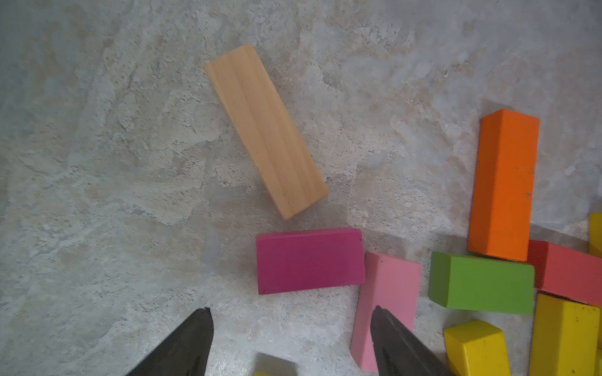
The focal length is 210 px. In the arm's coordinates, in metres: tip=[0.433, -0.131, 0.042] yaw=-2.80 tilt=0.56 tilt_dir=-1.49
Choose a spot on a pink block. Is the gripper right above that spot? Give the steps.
Pink block: at (388, 286)
Where the gripper would land: (285, 294)
Gap right in the picture ≈ 0.054 m
Gap up in the picture ≈ 0.006 m
Picture right, in the arm's axes = (cos(yaw), sin(yaw)) = (cos(-2.80), sin(-2.80)) = (-0.942, -0.335)
Picture up, in the arm's axes = (-sin(yaw), cos(yaw)) = (0.335, -0.942)
Move = gap right * picture right + gap up * picture up = 0.054 * (-0.942, -0.335) + 0.006 * (0.335, -0.942) = (-0.049, -0.024) m
Target = tip + move = (0.433, -0.131) + (-0.049, -0.024) = (0.384, -0.155) m
Distance to move = sqrt((-0.049)^2 + (-0.024)^2) = 0.055 m
Lined up (within 0.02 m)? 0.055 >= 0.02, so no
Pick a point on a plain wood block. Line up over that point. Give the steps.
Plain wood block: at (266, 129)
Where the gripper would land: (285, 294)
Gap right in the picture ≈ -0.013 m
Gap up in the picture ≈ 0.084 m
Picture right, in the arm's axes = (cos(yaw), sin(yaw)) = (cos(-2.80), sin(-2.80)) = (-0.942, -0.335)
Picture up, in the arm's axes = (-sin(yaw), cos(yaw)) = (0.335, -0.942)
Move = gap right * picture right + gap up * picture up = -0.013 * (-0.942, -0.335) + 0.084 * (0.335, -0.942) = (0.040, -0.075) m
Target = tip + move = (0.433, -0.131) + (0.040, -0.075) = (0.473, -0.206) m
Distance to move = sqrt(0.040^2 + (-0.075)^2) = 0.085 m
Lined up to begin with (within 0.02 m)? 0.085 >= 0.02, so no
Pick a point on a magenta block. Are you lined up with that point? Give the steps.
Magenta block: at (309, 260)
Where the gripper would land: (285, 294)
Gap right in the picture ≈ 0.010 m
Gap up in the picture ≈ 0.020 m
Picture right, in the arm's axes = (cos(yaw), sin(yaw)) = (cos(-2.80), sin(-2.80)) = (-0.942, -0.335)
Picture up, in the arm's axes = (-sin(yaw), cos(yaw)) = (0.335, -0.942)
Move = gap right * picture right + gap up * picture up = 0.010 * (-0.942, -0.335) + 0.020 * (0.335, -0.942) = (-0.003, -0.022) m
Target = tip + move = (0.433, -0.131) + (-0.003, -0.022) = (0.430, -0.153) m
Distance to move = sqrt((-0.003)^2 + (-0.022)^2) = 0.022 m
Lined up (within 0.02 m)? 0.022 >= 0.02, so no
